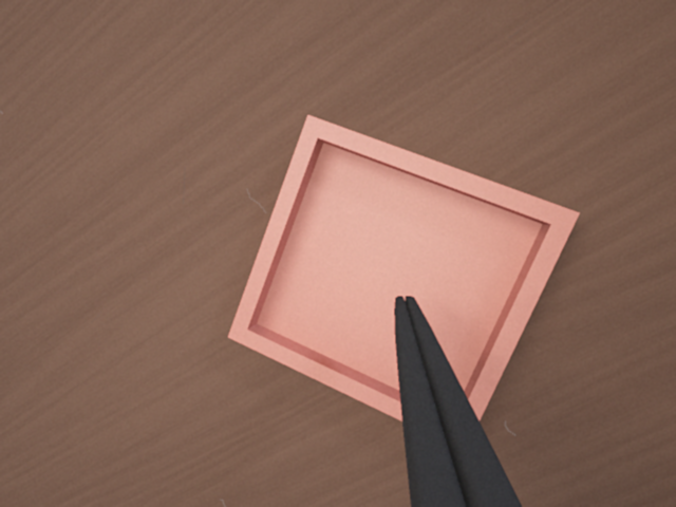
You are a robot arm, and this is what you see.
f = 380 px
Measure how far the tray located at (390, 248) and the point at (592, 22) are from each other. A rough figure will do.
=> 11 centimeters
How far back from the lens is the point at (372, 112)? A rough figure will do.
=> 15 centimeters
How far does the point at (570, 250) lie from the point of view of this shot? A rough figure will do.
=> 14 centimeters
